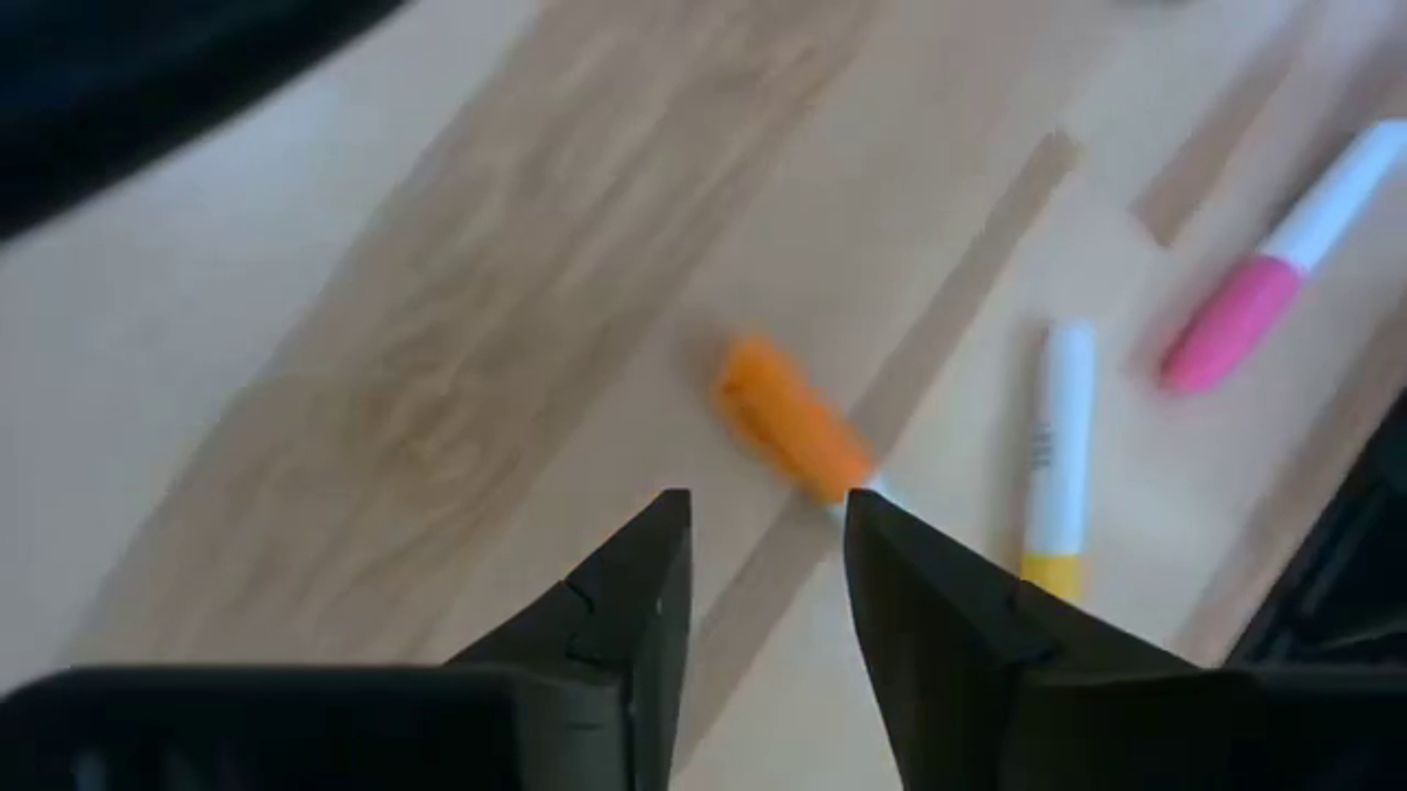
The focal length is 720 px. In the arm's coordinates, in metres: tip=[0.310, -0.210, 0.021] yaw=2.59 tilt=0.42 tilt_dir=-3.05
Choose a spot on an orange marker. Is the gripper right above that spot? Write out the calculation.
Orange marker: pixel (779, 416)
Where the gripper would land: (710, 487)
Error right in the image ~ 0.010 m
Error up in the image ~ 0.014 m
Image right, in the arm's axes = (cos(yaw), sin(yaw)) = (cos(2.59), sin(2.59)) = (-0.852, 0.524)
Image up, in the arm's axes = (-sin(yaw), cos(yaw)) = (-0.524, -0.852)
Move = error right * image right + error up * image up = 0.010 * (-0.852, 0.524) + 0.014 * (-0.524, -0.852) = (-0.016, -0.007) m
New position = tip + move = (0.310, -0.210) + (-0.016, -0.007) = (0.294, -0.217) m
Length of the move = sqrt((-0.016)**2 + (-0.007)**2) = 0.017 m
Lined up (within 0.02 m)? 0.017 < 0.02, so yes
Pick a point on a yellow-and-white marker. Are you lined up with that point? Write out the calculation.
Yellow-and-white marker: pixel (1051, 567)
Where the gripper would land: (710, 487)
Error right in the image ~ 0.076 m
Error up in the image ~ -0.022 m
Image right, in the arm's axes = (cos(yaw), sin(yaw)) = (cos(2.59), sin(2.59)) = (-0.852, 0.524)
Image up, in the arm's axes = (-sin(yaw), cos(yaw)) = (-0.524, -0.852)
Move = error right * image right + error up * image up = 0.076 * (-0.852, 0.524) + (-0.022) * (-0.524, -0.852) = (-0.053, 0.059) m
New position = tip + move = (0.310, -0.210) + (-0.053, 0.059) = (0.257, -0.151) m
Length of the move = sqrt((-0.053)**2 + 0.059**2) = 0.079 m
Lined up (within 0.02 m)? 0.079 >= 0.02, so no
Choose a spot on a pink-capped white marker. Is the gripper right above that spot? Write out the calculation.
Pink-capped white marker: pixel (1254, 297)
Where the gripper would land: (710, 487)
Error right in the image ~ 0.127 m
Error up in the image ~ 0.037 m
Image right, in the arm's axes = (cos(yaw), sin(yaw)) = (cos(2.59), sin(2.59)) = (-0.852, 0.524)
Image up, in the arm's axes = (-sin(yaw), cos(yaw)) = (-0.524, -0.852)
Move = error right * image right + error up * image up = 0.127 * (-0.852, 0.524) + 0.037 * (-0.524, -0.852) = (-0.128, 0.035) m
New position = tip + move = (0.310, -0.210) + (-0.128, 0.035) = (0.182, -0.175) m
Length of the move = sqrt((-0.128)**2 + 0.035**2) = 0.133 m
Lined up (within 0.02 m)? 0.133 >= 0.02, so no
